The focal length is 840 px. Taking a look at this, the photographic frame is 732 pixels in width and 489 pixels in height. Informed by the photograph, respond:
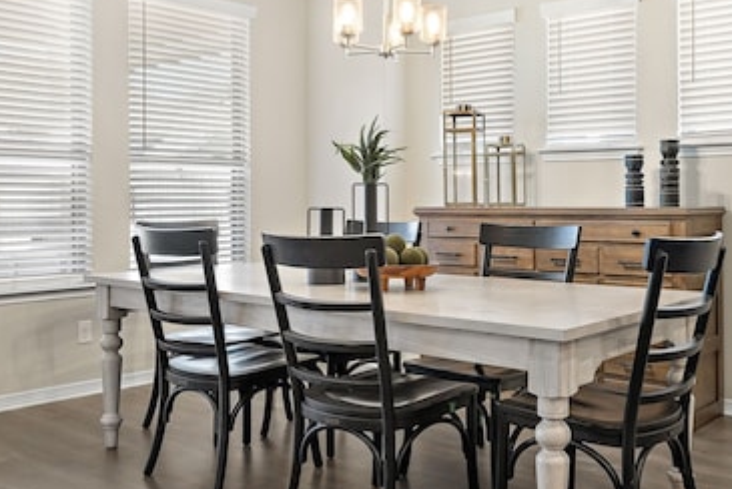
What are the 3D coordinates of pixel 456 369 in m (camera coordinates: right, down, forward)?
(0.36, 0.49, 3.33)

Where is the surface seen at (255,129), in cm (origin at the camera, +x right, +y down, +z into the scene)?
(-76, -81, 591)

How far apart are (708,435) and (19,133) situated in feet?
12.8

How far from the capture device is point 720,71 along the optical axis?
166 inches

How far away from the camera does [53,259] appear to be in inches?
193

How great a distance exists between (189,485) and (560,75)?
3.07 m

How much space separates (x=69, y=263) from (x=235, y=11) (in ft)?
6.63

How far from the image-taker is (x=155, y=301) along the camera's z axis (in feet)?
11.7

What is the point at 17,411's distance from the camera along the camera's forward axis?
15.3 ft

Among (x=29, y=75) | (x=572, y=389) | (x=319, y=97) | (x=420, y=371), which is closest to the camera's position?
(x=572, y=389)

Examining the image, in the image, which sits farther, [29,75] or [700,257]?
[29,75]

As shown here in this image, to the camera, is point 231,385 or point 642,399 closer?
point 642,399

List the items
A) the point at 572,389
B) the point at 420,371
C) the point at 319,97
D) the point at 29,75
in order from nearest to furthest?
the point at 572,389
the point at 420,371
the point at 29,75
the point at 319,97

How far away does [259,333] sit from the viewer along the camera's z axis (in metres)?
3.93

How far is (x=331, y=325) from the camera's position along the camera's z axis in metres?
2.79

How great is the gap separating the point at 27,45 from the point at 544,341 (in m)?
3.67

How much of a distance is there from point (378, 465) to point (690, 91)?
2649 mm

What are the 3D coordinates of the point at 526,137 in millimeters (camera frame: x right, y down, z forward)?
(986, -658, 5072)

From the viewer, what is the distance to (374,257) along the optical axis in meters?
2.47

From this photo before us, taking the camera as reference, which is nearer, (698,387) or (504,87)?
(698,387)

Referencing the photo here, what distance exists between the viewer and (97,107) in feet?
16.5

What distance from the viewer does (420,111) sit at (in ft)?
18.7

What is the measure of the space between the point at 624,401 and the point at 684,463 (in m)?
0.31
